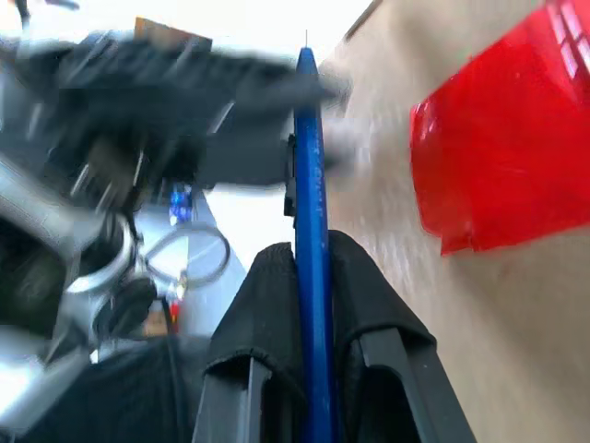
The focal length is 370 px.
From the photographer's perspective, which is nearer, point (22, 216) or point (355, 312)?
point (355, 312)

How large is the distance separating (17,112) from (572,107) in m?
0.13

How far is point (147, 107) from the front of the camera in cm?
9.5

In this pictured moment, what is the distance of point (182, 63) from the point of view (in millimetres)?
95

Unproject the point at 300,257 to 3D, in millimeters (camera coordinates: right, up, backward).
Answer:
(3, -8, -75)

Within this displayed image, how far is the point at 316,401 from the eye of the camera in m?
0.06

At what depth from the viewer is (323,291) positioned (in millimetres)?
70

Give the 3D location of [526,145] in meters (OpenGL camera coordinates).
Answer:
(0.053, 0.016, -0.080)

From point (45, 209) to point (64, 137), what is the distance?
2.9 cm

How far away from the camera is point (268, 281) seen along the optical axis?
0.231 feet

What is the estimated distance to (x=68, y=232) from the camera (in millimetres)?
122

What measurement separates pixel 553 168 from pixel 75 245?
13.9 centimetres

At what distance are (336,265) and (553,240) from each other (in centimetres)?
4.7

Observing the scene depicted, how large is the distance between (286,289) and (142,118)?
0.06 m

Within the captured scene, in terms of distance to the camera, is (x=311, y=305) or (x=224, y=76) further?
(x=224, y=76)

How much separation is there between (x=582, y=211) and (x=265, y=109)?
7.4cm

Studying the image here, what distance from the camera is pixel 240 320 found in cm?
6.2

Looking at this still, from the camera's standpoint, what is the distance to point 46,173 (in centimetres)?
10.3

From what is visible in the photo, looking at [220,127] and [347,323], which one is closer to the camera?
[347,323]

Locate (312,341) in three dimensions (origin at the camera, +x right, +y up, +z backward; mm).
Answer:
(4, -22, -65)

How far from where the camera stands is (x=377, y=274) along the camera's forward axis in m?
0.07
